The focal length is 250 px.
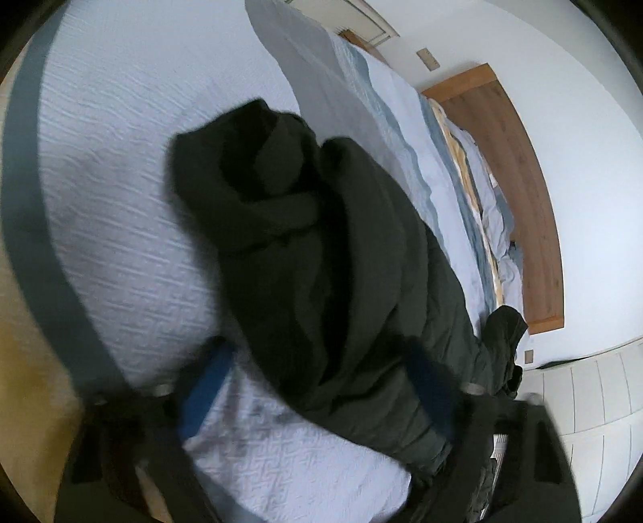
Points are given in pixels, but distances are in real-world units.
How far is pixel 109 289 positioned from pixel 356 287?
94mm

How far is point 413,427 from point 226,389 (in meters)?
0.121

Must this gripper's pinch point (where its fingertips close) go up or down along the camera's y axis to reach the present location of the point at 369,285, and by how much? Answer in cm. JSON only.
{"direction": "up", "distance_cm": 2.9}

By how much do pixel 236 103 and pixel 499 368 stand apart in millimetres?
627

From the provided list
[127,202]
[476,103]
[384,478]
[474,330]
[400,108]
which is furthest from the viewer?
[476,103]

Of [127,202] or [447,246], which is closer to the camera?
[127,202]

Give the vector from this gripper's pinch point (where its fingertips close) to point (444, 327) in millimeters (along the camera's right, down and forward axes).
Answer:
(104, 12, 51)

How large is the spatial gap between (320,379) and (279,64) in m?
0.225

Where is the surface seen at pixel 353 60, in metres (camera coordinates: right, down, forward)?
(0.052, -0.322, 0.273)

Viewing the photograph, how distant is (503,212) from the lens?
1.081 metres

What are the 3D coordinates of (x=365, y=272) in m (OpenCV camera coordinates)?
(0.019, 0.001, 0.099)

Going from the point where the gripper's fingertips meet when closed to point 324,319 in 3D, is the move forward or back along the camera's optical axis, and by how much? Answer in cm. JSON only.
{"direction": "back", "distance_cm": 3.1}

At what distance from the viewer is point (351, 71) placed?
25.7 centimetres

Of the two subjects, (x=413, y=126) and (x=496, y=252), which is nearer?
(x=413, y=126)

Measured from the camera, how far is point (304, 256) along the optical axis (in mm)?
96

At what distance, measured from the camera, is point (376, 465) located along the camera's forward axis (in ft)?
0.467

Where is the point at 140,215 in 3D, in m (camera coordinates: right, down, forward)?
(-0.068, -0.021, 0.074)

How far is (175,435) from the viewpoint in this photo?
0.155 feet

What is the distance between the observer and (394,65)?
1098mm

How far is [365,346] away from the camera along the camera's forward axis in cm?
10.7

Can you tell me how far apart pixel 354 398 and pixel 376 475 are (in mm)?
103

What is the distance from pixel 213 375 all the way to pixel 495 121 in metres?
1.609

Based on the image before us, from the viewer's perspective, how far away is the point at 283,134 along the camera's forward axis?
0.093 m

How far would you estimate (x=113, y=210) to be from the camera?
66mm

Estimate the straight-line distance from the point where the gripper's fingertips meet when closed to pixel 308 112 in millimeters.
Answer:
165

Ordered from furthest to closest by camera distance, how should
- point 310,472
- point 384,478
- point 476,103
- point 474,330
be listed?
point 476,103 > point 474,330 > point 384,478 > point 310,472

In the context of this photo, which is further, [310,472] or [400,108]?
[400,108]
